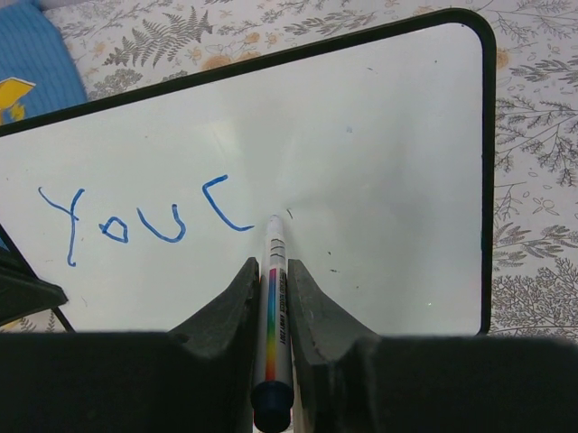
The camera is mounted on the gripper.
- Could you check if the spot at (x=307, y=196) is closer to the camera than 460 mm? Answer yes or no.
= Yes.
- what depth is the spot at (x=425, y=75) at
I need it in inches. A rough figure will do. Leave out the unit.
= 7
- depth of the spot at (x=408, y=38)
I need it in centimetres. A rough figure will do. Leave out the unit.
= 18
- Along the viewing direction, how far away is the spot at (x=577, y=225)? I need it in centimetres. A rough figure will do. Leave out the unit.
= 31
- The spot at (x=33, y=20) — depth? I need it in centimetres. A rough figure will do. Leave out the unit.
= 56
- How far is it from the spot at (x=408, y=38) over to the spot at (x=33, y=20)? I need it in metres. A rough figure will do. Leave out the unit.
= 0.61
